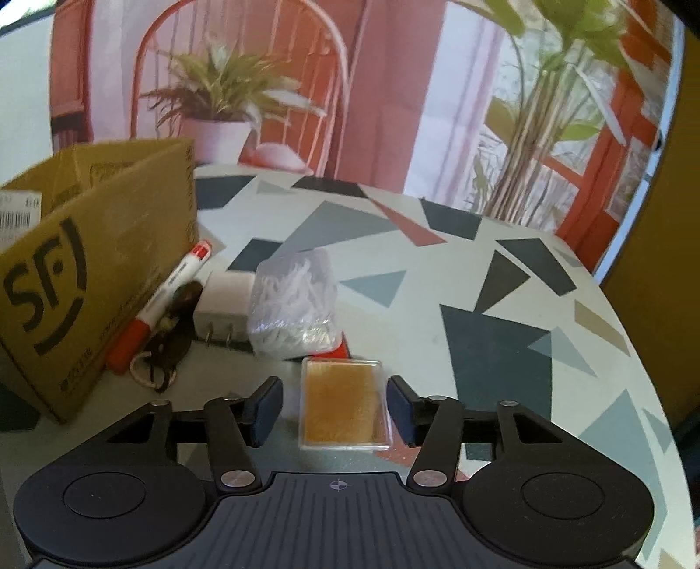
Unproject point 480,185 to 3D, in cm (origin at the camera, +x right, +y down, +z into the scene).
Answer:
(22.9, -19.4, 46.4)

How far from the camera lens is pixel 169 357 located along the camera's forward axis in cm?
18.1

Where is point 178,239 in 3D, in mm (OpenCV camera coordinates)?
(-125, -53, 233)

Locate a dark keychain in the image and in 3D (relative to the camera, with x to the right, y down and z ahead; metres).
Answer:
[168,342], at (-0.108, 0.023, 0.190)

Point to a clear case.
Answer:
[344, 402]

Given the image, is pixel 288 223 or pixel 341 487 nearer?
pixel 341 487

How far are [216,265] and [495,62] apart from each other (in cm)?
45.7

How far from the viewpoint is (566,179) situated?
409mm

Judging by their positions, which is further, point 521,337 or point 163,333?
point 521,337

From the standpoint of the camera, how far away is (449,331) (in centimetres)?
24.9

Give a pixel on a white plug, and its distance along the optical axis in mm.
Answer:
(223,301), 202 mm

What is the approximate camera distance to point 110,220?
0.146m

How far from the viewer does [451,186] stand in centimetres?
47.7

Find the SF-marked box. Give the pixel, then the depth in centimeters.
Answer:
[65,285], 12.0 centimeters

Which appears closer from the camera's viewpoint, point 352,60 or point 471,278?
point 471,278

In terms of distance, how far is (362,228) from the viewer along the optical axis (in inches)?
14.45

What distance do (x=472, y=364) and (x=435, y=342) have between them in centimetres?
3.3

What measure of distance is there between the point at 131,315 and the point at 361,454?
0.166 metres

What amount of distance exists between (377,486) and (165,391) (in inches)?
6.11

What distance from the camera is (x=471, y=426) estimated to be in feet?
0.275

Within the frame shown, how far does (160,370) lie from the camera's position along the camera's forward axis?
174mm
